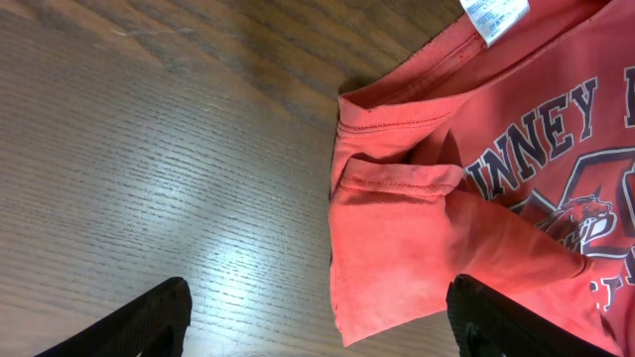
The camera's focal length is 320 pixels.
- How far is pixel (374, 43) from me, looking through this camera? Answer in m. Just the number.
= 0.188
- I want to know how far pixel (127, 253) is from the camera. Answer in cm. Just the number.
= 20.8
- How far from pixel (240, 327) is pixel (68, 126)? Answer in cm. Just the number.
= 17.7
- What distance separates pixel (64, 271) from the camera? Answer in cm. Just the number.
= 20.5
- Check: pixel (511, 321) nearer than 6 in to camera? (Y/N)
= Y.
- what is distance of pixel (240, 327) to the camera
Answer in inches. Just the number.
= 9.7
